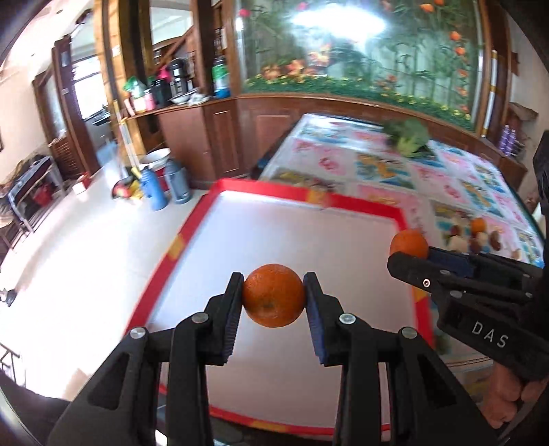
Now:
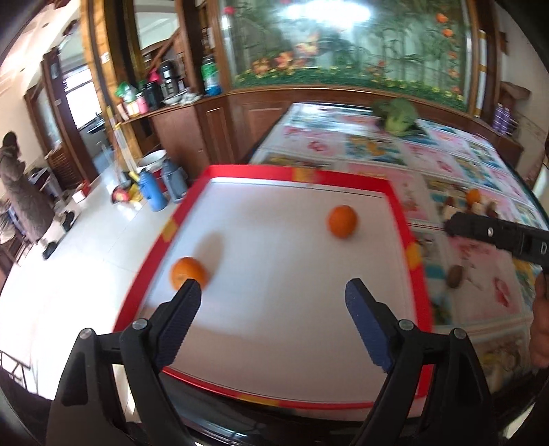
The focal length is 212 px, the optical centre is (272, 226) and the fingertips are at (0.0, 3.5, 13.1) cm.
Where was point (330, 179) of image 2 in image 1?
[342, 203]
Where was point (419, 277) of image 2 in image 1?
[424, 309]
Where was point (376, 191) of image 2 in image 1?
[386, 217]
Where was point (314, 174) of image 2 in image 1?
[326, 196]
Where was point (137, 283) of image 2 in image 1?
[146, 296]
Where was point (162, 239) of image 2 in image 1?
[168, 257]
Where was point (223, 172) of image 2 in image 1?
[234, 186]
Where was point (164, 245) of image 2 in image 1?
[171, 263]
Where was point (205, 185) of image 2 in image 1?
[215, 199]
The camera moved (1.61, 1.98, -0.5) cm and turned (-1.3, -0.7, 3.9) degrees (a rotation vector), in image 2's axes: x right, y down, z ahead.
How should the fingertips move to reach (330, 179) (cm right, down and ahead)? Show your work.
In image 1: (342, 203)
Lens distortion: small
Without the rotation = (342, 203) rotated by (1.3, 0.7, -3.9) degrees = (343, 193)
Disparity in y = 193 - 179 = 14 px
Pixels from centre = 193 - 226 = -33 px
Depth = (focal length * move down - pixels from centre * move ahead) / disparity = (212 * 1.98 - (-33) * (-0.5)) / 14 = (419.76 - 16.5) / 14 = 403.26 / 14 = 28.8 cm
Right of the camera: about 8.3 cm
Down from the camera: about -6.6 cm
Offset = (right, down, depth) - fingertips = (8.3, -6.6, 28.8) - (0.0, 3.5, 13.1) = (8.3, -10.1, 15.7) cm
Between the fingers? no
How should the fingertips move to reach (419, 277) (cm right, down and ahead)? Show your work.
In image 1: (424, 309)
Lens distortion: too large to triangulate
Depth: about 16.0 cm
Right of the camera: about 13.9 cm
Down from the camera: about 4.8 cm
Offset = (right, down, depth) - fingertips = (13.9, 4.8, 16.0) - (0.0, 3.5, 13.1) = (13.9, 1.3, 2.9) cm
Between the fingers? no
